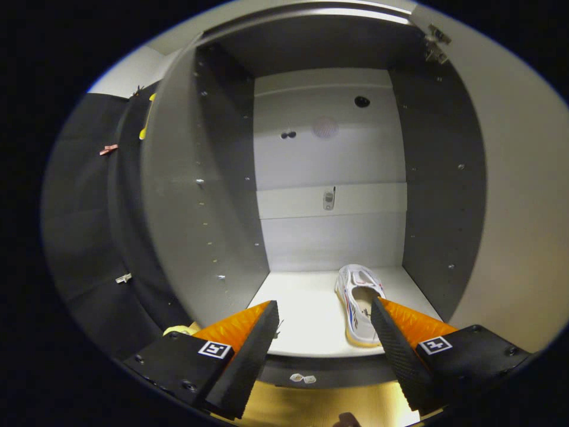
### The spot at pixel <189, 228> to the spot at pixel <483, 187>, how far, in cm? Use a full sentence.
Going straight from the spot at pixel <189, 228> to the spot at pixel <483, 187> covers 34.6 cm.

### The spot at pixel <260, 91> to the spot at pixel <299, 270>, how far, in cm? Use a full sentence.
Going straight from the spot at pixel <260, 91> to the spot at pixel <299, 270> covers 51.4 cm.

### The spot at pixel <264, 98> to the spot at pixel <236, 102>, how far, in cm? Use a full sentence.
Going straight from the spot at pixel <264, 98> to the spot at pixel <236, 102> covers 10.2 cm.

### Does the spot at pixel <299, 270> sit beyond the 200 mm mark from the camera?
Yes.

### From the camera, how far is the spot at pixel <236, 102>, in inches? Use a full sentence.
The camera sees the spot at pixel <236, 102> at a depth of 12.8 in.

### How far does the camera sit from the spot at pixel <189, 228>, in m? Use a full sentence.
The camera is separated from the spot at pixel <189, 228> by 0.223 m.

